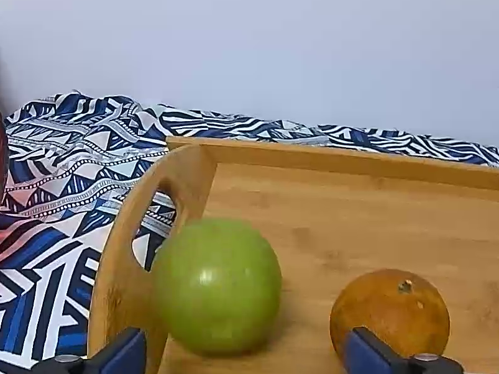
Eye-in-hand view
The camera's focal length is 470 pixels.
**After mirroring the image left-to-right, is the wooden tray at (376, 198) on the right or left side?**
left

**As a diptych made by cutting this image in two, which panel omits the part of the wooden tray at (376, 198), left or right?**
left

